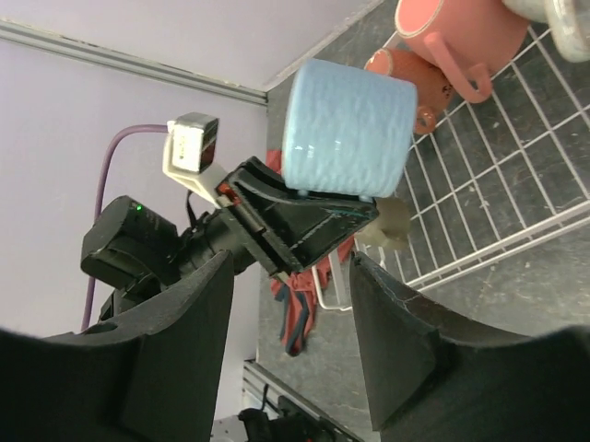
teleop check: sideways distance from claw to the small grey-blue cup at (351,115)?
Right by 3.9 centimetres.

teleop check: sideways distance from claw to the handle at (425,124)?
Right by 14.8 centimetres.

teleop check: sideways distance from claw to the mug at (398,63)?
Right by 10.9 centimetres.

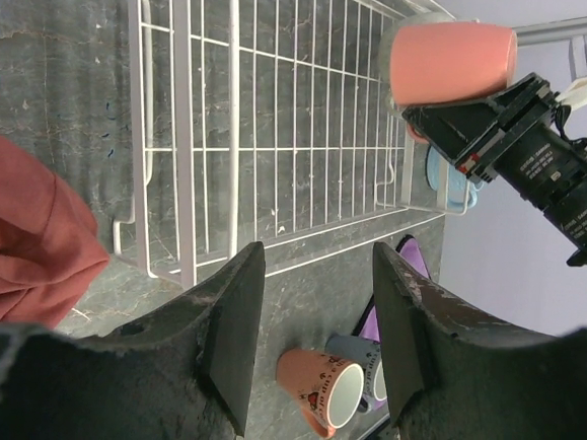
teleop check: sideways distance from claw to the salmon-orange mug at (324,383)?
Right by 0.4 centimetres.

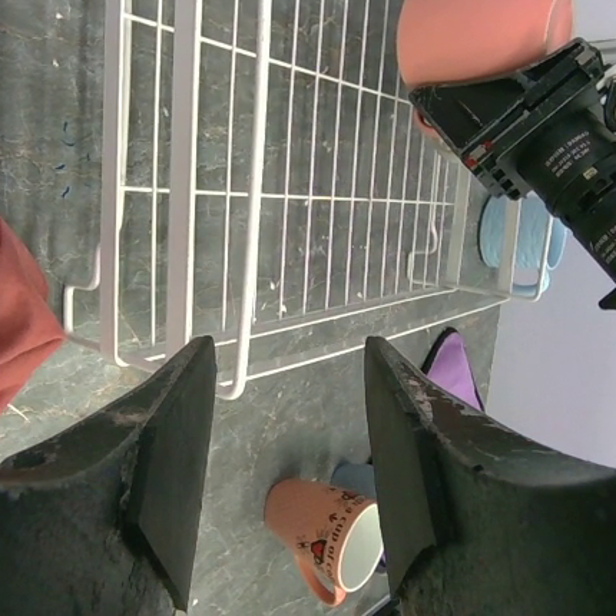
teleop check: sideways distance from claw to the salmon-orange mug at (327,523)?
Right by 2.6 centimetres.

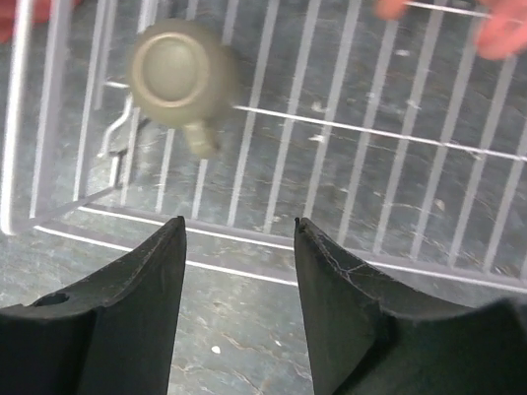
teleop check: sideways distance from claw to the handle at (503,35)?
Right by 13.8 centimetres.

